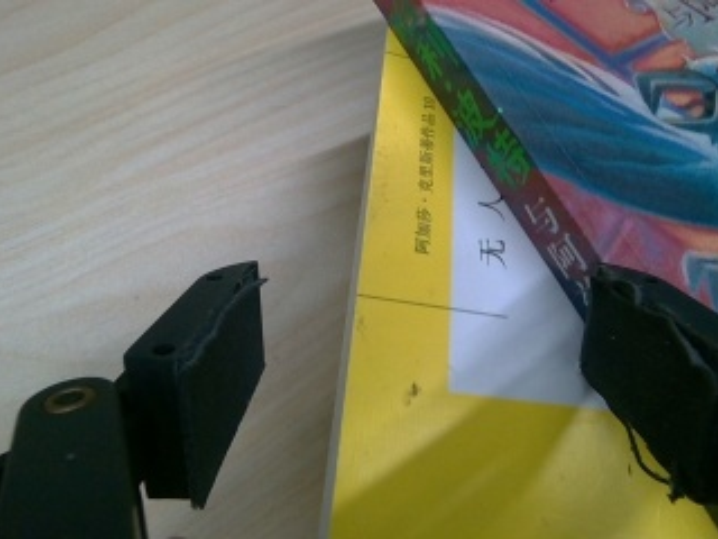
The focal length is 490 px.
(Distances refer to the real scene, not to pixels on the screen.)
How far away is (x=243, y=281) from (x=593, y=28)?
0.11 m

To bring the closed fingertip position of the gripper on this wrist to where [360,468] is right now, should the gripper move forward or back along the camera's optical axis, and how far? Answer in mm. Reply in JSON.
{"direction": "back", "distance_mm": 24}

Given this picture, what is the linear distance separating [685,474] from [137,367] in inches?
3.11

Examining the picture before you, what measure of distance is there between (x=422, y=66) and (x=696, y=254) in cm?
7.9

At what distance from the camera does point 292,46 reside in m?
0.19

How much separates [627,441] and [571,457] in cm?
1.1

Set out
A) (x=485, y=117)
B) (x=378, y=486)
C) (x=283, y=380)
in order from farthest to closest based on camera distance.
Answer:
(x=283, y=380), (x=485, y=117), (x=378, y=486)

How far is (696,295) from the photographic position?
96mm

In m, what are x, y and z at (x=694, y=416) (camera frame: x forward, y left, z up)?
(0.067, -0.048, -0.021)

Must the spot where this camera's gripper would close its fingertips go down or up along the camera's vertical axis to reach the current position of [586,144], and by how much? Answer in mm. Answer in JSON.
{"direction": "up", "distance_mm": 36}

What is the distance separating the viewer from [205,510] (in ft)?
0.42

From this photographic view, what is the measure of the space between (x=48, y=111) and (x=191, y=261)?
7.1 cm

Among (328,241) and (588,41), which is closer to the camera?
(588,41)

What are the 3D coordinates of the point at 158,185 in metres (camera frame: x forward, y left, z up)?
(0.159, 0.064, 0.027)

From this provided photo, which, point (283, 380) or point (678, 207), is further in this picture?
point (283, 380)

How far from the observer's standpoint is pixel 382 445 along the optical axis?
0.09 metres

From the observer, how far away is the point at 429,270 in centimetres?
10.6

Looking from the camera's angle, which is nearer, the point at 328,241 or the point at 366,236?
the point at 366,236

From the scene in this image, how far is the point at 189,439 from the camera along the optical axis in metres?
0.06

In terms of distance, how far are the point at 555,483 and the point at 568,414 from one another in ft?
0.04

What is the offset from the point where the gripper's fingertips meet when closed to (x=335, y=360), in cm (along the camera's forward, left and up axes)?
(3.5, 2.2, -2.0)

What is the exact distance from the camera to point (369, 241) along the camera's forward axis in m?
0.11

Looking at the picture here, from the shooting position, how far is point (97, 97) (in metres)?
0.17

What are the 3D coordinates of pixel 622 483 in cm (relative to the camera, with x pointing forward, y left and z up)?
(9.4, -5.2, -4.3)

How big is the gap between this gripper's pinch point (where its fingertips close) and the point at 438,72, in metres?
0.06

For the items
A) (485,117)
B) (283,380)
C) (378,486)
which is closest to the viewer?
(378,486)

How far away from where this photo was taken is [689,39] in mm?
127
